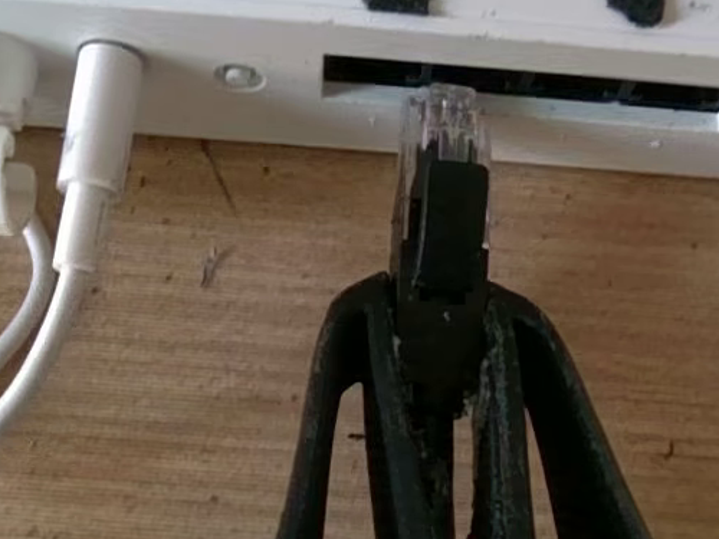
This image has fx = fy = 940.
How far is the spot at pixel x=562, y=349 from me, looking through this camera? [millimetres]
110 millimetres.

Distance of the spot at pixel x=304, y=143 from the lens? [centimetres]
Estimated at 14.8 centimetres.

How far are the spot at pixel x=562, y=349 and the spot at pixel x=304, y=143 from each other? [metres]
Somewhere around 0.058 metres.

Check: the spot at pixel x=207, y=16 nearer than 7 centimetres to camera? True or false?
False.

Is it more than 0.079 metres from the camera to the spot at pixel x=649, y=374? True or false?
True.

